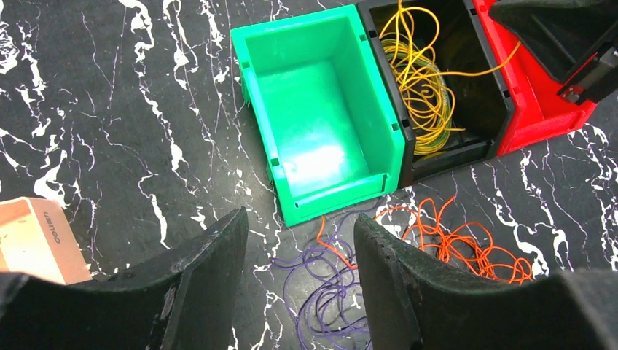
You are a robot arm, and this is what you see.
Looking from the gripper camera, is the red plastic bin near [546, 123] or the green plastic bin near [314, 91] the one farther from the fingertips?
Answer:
the red plastic bin
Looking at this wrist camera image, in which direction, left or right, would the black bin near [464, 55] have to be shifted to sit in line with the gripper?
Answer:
left
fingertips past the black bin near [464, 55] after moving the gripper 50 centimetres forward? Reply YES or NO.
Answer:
YES
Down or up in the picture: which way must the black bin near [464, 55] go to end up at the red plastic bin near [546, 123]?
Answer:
down
